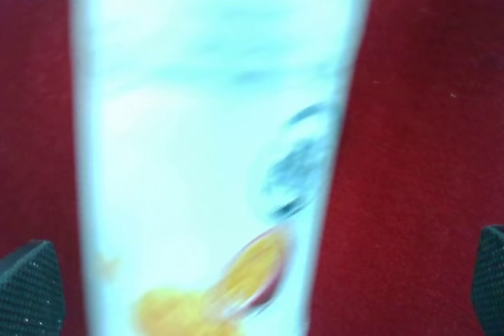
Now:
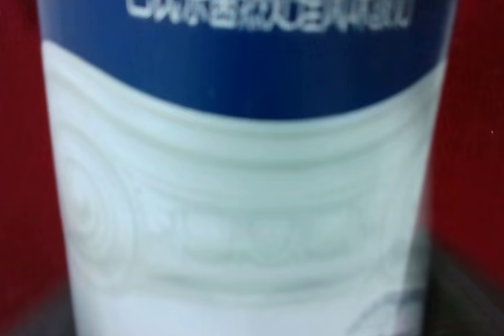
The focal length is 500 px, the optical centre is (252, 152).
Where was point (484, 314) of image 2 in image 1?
moved
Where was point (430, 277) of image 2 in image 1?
moved
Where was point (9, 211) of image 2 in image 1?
out of view
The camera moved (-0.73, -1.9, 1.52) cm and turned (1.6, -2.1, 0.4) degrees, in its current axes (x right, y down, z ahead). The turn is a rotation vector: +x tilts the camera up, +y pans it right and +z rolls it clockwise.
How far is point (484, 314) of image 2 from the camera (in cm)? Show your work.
In image 1: it moved, so can't triangulate
Depth by eye ≈ 7.8 cm
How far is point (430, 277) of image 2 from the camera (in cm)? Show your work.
In image 1: it moved, so can't triangulate
Depth by eye ≈ 8.9 cm
